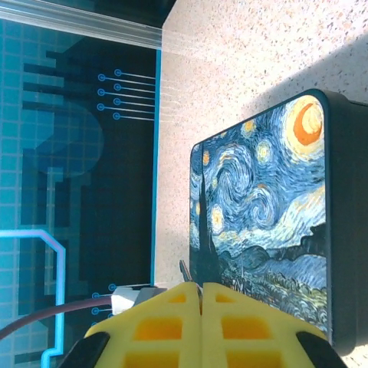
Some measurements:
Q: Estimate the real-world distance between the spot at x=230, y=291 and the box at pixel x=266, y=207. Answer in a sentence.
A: Between the spot at x=230, y=291 and the box at pixel x=266, y=207, the distance is 0.098 meters.
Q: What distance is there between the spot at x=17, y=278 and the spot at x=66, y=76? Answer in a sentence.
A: A straight line from the spot at x=17, y=278 to the spot at x=66, y=76 would be 0.480 meters long.
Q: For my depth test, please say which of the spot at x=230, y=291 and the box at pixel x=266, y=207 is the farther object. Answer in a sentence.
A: Ranking the spot at x=230, y=291 and the box at pixel x=266, y=207 by depth, the farther comes out as the box at pixel x=266, y=207.
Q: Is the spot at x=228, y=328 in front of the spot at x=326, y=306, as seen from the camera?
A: Yes
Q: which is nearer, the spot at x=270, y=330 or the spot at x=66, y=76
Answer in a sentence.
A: Between the spot at x=270, y=330 and the spot at x=66, y=76, the one closer to the camera is the spot at x=270, y=330.
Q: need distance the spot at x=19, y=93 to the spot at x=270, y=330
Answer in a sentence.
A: The real-world distance between the spot at x=19, y=93 and the spot at x=270, y=330 is approximately 0.778 meters.
